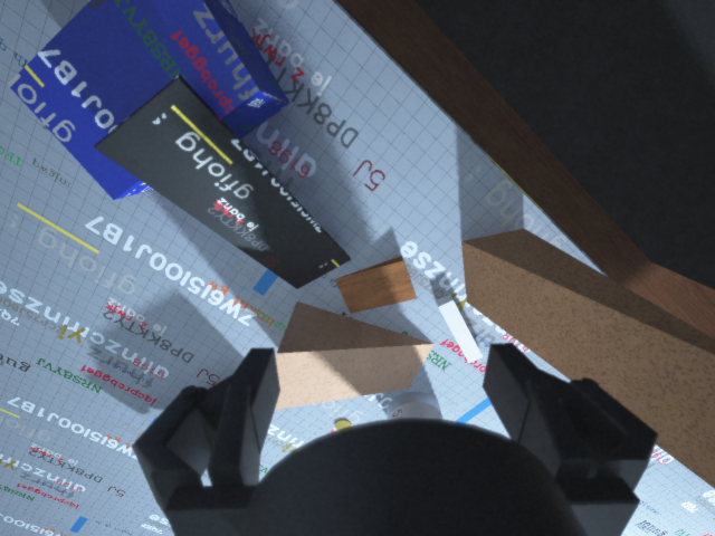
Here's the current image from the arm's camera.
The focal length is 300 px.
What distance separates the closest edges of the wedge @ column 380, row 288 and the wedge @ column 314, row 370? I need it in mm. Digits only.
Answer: 5
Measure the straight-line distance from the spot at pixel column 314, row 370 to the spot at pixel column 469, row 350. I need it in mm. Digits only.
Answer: 163
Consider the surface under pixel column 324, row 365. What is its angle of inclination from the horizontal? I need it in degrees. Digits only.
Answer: 27
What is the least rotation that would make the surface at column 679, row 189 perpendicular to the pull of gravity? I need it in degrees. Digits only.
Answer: 90
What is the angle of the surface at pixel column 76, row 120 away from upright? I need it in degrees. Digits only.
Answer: 90
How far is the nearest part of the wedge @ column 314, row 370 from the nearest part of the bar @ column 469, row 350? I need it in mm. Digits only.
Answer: 23
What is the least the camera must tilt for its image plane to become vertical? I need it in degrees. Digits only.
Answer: 66
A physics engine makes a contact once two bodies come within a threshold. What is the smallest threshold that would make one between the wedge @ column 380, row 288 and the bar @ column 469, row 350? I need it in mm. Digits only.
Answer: 24
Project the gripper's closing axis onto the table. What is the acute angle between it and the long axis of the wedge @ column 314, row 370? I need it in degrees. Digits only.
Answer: 21
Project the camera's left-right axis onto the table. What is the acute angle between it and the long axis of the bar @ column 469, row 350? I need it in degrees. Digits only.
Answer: 60
